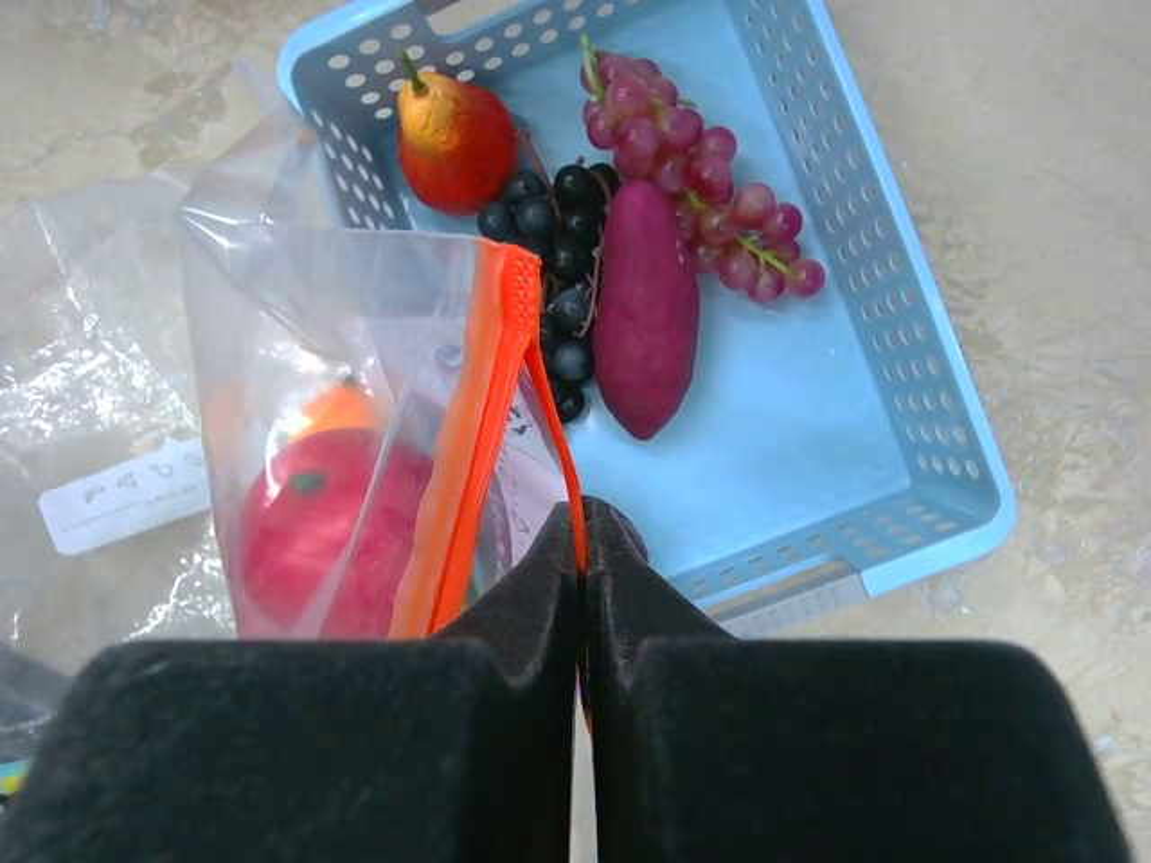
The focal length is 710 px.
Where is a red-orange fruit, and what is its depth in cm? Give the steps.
Position in the image: (454, 141)
Opposite edges: (457, 80), (457, 214)
Size in pixels = 214 - 80 = 134 px
True size ≈ 6.0 cm
Distance from the camera = focal length · true size / size in pixels = 710 · 6.0 / 134 = 31.8 cm
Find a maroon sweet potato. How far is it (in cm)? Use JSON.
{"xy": [644, 306], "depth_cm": 30.4}
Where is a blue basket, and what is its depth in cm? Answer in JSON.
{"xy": [900, 360], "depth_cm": 31.1}
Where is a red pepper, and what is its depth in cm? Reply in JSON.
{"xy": [324, 522], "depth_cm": 22.5}
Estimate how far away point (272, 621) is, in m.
0.227
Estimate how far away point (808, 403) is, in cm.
35.1
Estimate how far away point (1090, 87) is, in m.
0.335
